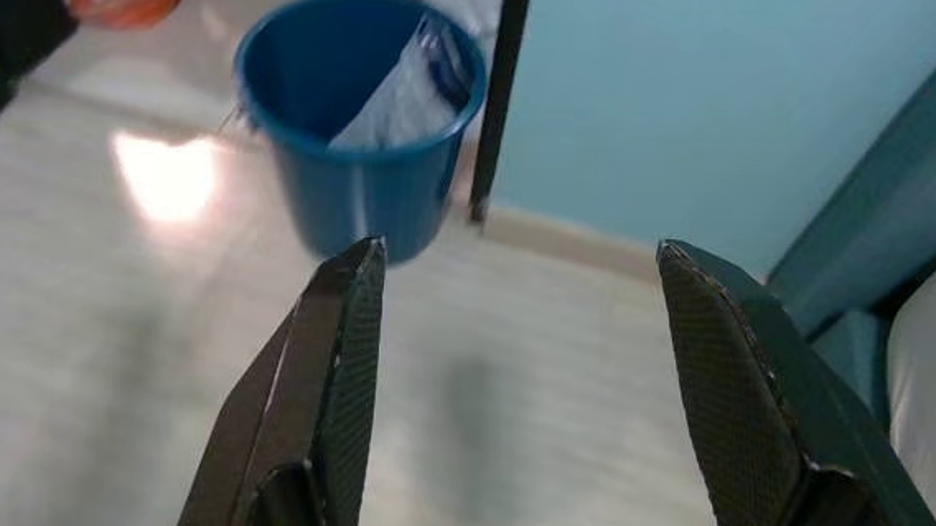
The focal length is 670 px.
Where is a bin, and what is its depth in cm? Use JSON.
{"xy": [315, 56], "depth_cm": 92.0}
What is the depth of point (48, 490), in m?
0.75
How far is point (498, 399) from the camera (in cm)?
84.5
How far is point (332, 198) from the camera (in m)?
0.79
